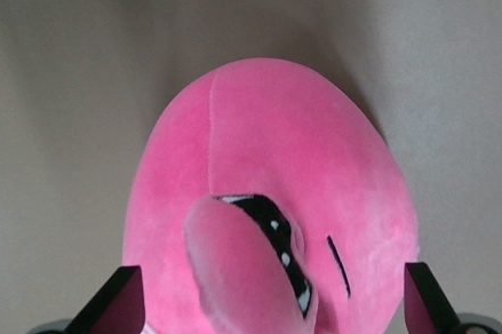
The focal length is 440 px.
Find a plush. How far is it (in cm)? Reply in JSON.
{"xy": [271, 222], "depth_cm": 17.2}
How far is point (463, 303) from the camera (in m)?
0.33
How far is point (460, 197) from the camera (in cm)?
30.8
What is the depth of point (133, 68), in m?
0.31
